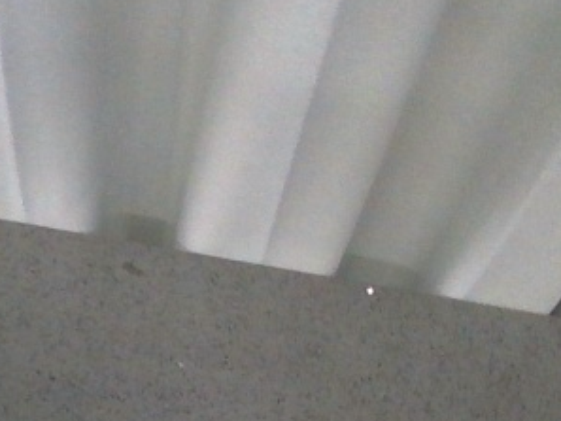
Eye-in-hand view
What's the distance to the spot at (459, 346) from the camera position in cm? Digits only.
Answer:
55.2
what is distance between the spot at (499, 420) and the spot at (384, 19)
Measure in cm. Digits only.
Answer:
27.1
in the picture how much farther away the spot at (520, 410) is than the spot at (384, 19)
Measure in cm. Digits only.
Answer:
9.7
